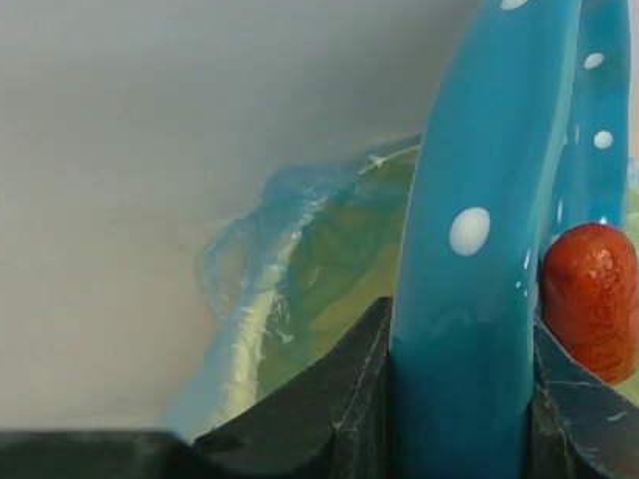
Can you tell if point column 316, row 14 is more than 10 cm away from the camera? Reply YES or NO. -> YES.
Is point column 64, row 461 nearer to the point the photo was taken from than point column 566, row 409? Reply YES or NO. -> YES.
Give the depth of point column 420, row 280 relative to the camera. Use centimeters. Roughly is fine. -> 10 cm.
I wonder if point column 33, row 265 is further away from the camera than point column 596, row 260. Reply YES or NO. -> YES.
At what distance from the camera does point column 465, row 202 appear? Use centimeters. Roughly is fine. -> I'd say 10 cm.
